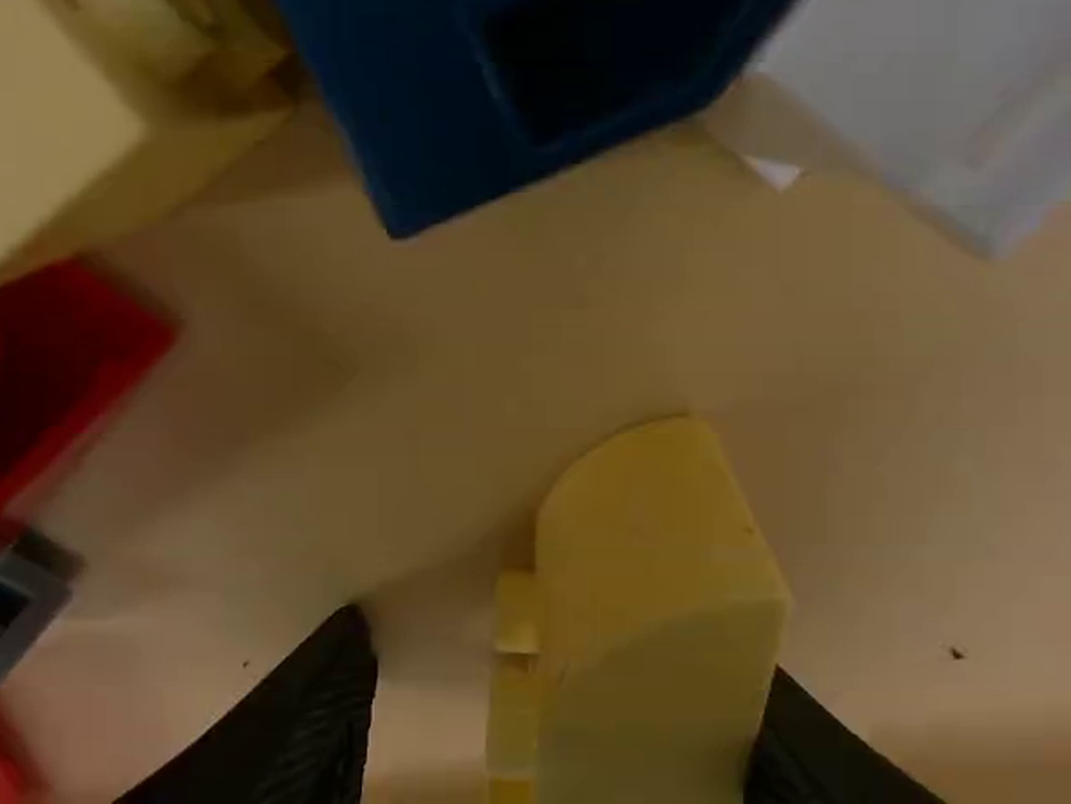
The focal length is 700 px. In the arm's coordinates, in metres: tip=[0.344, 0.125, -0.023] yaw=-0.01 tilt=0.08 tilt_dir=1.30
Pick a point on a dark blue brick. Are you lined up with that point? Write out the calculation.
Dark blue brick: at (556, 75)
Spot straight below the gripper: (519, 635)
Offset right in the image ≈ 0.002 m
Offset up in the image ≈ 0.068 m
Image right, in the arm's axes = (cos(yaw), sin(yaw)) = (cos(-0.01), sin(-0.01)) = (1.000, -0.010)
Image up, in the arm's axes = (-sin(yaw), cos(yaw)) = (0.010, 1.000)
Move = offset right · image right + offset up · image up = 0.002 · (1.000, -0.010) + 0.068 · (0.010, 1.000) = (0.003, 0.068) m
New position = tip + move = (0.344, 0.125) + (0.003, 0.068) = (0.347, 0.193) m
Distance to move = √(0.003² + 0.068²) = 0.068 m
Lined up (within 0.02 m)? 0.068 ≥ 0.02, so no
